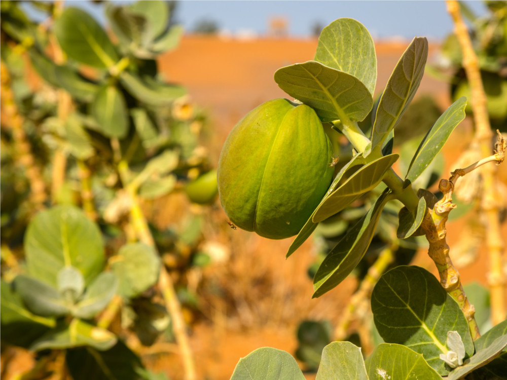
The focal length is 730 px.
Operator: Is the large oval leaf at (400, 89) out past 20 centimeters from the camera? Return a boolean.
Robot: true
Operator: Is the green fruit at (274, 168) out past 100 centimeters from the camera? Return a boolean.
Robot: false
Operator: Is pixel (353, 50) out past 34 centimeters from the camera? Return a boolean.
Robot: true
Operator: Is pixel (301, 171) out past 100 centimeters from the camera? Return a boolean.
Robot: false
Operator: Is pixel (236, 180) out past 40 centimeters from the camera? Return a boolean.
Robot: true
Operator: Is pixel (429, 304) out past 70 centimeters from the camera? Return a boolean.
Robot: false
